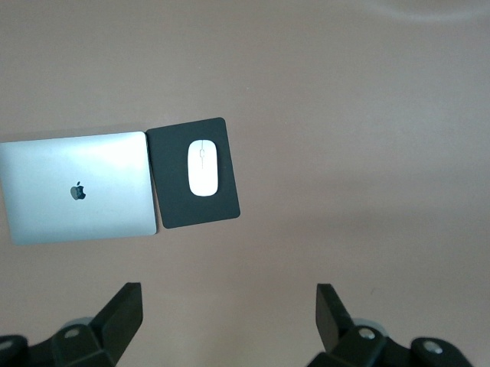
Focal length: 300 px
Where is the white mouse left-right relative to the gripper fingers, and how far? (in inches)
3.2 inches left
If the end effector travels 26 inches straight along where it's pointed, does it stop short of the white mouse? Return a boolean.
False
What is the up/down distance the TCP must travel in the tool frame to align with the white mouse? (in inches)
3.3 inches up
